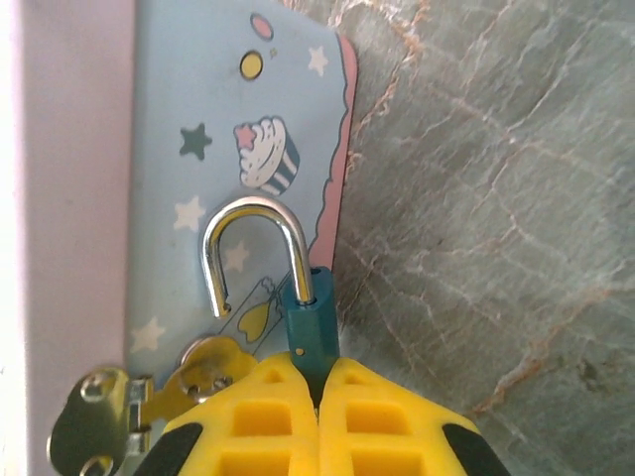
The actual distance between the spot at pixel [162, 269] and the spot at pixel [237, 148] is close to 1 inch.
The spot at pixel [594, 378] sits 3 inches from the camera.
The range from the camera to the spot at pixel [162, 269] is 3 inches.
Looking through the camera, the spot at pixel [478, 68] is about 3 inches away.
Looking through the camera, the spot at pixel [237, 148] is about 3 inches away.
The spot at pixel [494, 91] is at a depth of 3 inches.
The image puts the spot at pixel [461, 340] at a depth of 3 inches.
